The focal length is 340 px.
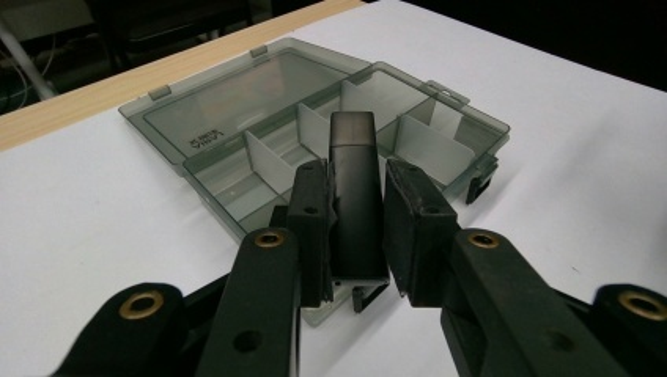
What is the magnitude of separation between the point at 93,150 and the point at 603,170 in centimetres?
42.5

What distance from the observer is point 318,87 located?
0.338 meters

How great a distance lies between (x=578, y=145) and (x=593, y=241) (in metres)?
0.106

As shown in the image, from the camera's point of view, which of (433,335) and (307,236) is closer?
(307,236)

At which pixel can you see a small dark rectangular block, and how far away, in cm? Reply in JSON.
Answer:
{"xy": [356, 195], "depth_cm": 9.6}

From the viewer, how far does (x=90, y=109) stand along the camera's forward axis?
35.3cm

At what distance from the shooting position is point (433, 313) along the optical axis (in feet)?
0.654

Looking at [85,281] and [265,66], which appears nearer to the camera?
[85,281]

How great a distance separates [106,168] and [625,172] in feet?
1.387

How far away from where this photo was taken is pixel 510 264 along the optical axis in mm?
65

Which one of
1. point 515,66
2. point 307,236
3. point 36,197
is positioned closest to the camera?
point 307,236

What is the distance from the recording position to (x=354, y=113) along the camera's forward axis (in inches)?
4.39

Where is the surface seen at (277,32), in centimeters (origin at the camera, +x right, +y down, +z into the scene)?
(-7.8, -21.8, 47.2)

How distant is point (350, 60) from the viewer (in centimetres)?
33.6

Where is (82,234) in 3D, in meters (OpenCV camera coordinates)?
(-0.171, 0.031, 0.230)

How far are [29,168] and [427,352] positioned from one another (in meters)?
0.321

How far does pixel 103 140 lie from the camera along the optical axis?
293mm

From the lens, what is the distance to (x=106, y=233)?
0.231m
